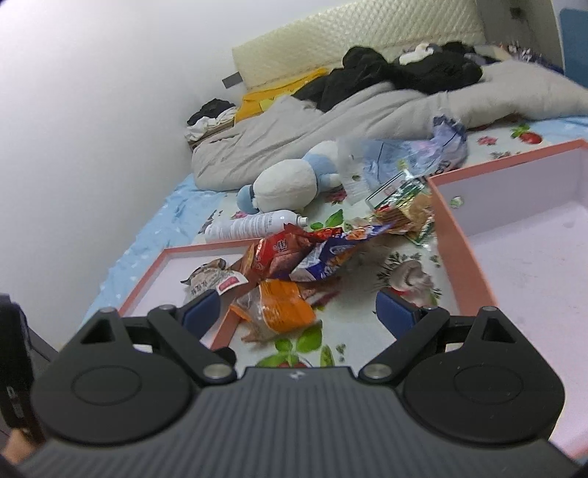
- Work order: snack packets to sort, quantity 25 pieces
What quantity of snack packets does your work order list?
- 25 pieces
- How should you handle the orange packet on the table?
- Grip gently, without crushing it.
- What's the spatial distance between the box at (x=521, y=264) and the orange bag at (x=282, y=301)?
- 13.3 inches
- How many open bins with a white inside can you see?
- Two bins.
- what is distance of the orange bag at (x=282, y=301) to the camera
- 14.1 inches
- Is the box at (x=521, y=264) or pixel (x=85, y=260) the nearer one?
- the box at (x=521, y=264)
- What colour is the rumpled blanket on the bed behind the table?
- The blanket is grey.
